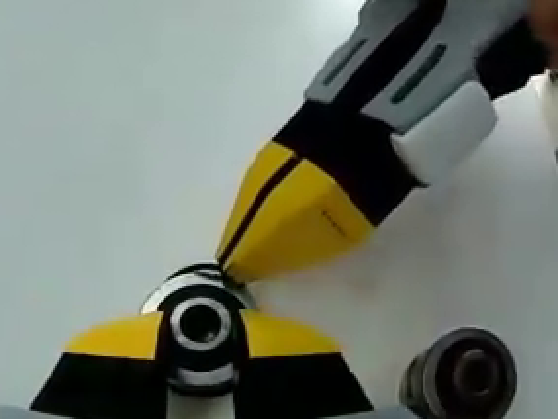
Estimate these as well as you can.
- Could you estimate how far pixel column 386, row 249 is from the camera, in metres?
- 0.181 m
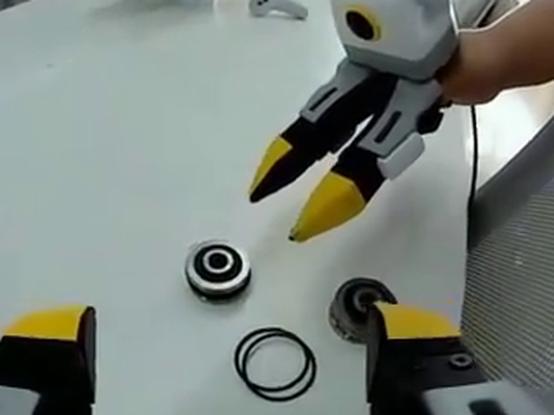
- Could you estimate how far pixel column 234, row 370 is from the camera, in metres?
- 0.204 m
